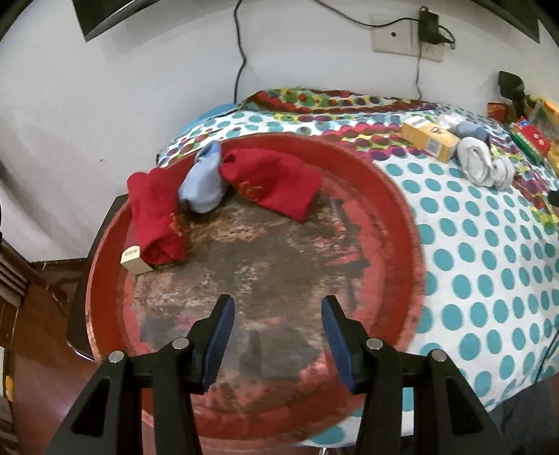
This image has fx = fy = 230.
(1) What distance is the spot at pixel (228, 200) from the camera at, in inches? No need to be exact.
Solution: Roughly 10 inches.
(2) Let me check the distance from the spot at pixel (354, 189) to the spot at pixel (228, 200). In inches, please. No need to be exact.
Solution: Roughly 6 inches in a straight line.
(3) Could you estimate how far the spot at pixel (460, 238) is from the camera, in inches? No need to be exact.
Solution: It's roughly 7 inches from the lens.
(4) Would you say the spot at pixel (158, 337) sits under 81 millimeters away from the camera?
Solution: no
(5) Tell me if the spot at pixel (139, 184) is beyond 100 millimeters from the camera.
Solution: yes
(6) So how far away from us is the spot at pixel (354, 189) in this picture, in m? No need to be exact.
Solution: Approximately 0.24 meters.
